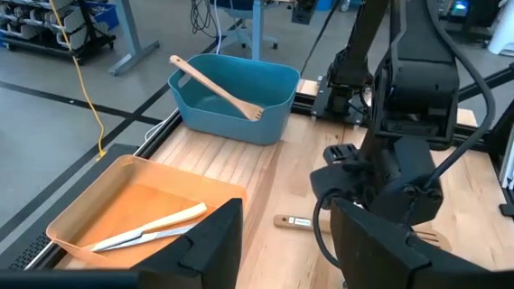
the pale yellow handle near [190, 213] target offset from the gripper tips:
13.6 cm left, 20.2 cm down, 35.1 cm forward.
